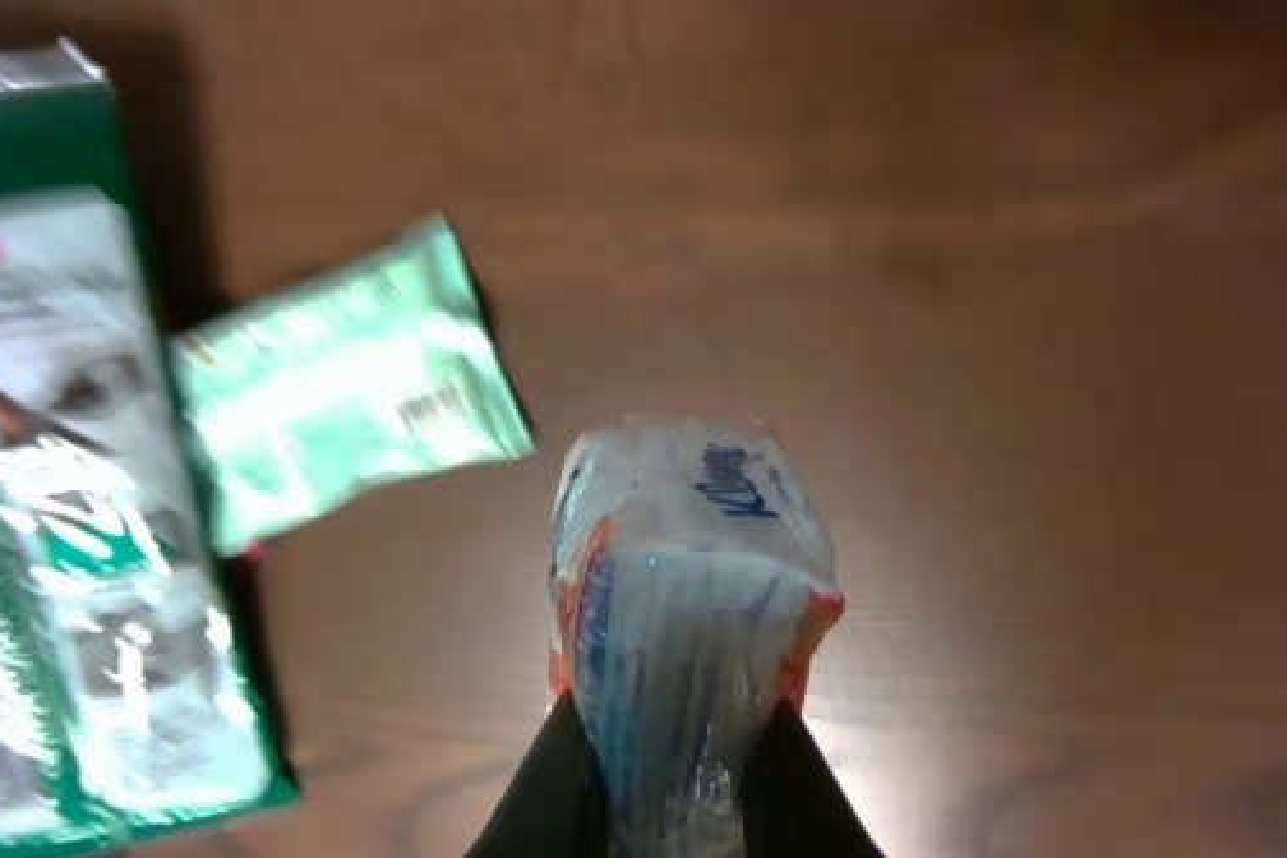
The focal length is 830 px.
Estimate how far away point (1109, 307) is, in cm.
26.4
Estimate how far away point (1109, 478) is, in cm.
27.3
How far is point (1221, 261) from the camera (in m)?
0.256
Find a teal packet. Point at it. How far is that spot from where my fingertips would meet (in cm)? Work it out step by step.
Where the fingertips would meet: at (657, 760), depth ≈ 9.5 cm
Teal packet: at (346, 391), depth ≈ 30.0 cm
Forward = object depth - fingertip depth = 30.0 - 9.5 = 20.5 cm
Right of the fingertips ≈ -11.4 cm
Down from the fingertips ≈ -5.8 cm
Straight-line distance = sqrt(forward^2 + right^2 + down^2) = sqrt(20.5^2 + (-11.4)^2 + (-5.8)^2) = 24.2 cm
